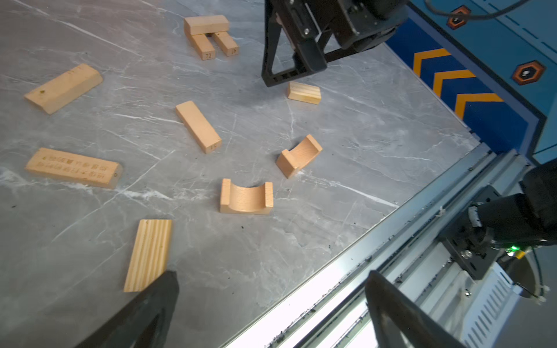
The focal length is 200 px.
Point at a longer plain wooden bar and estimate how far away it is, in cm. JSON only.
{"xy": [53, 96], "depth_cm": 23.0}
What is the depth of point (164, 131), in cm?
26.3
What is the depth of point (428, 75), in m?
0.578
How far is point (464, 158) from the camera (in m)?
0.416
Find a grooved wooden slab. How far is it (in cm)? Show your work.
Location: (149, 255)
Endpoints: (132, 252), (167, 260)
Span in the image = √((167 - 132)² + (260 - 252)²) = 36 px
Actual span ≈ 3.2 cm
Distance from the camera = focal length · actual span / span in the image = 200 · 3.2 / 36 = 17.8 cm
